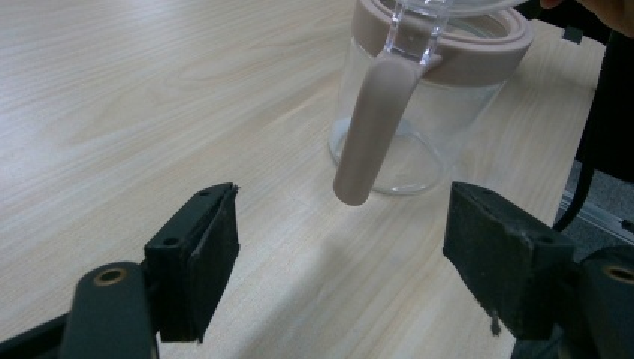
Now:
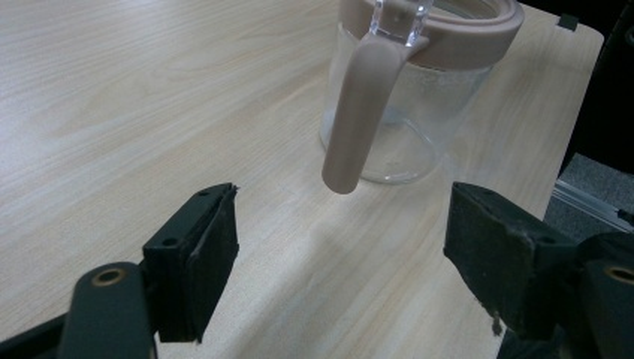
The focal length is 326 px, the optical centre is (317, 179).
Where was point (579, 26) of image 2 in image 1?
[584, 39]
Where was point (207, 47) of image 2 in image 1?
[217, 56]
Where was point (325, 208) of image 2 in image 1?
[334, 219]
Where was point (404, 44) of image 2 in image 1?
[418, 62]
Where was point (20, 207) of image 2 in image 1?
[36, 214]
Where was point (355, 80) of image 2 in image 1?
[369, 96]
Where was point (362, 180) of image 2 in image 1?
[373, 191]
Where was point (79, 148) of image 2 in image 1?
[94, 156]
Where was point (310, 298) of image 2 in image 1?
[320, 309]
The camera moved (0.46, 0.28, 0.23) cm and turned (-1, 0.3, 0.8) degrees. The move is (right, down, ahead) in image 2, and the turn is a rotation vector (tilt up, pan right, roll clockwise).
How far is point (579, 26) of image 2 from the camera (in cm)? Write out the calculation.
Same point in image 1: (584, 39)
Lens distortion: small
Without the rotation = (584, 39) rotated by (1, -0.3, -0.8) degrees = (581, 29)
Parallax in y = 29 - 26 = 3 px, too small to triangulate
Depth ~ 39.9 cm
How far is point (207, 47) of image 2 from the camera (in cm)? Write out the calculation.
Same point in image 1: (217, 56)
Lens distortion: small
Without the rotation = (217, 56) rotated by (1, -0.3, -0.8) degrees = (213, 51)
Parallax in x = 213 - 207 = 6 px, too small to triangulate
Depth ~ 26.2 cm
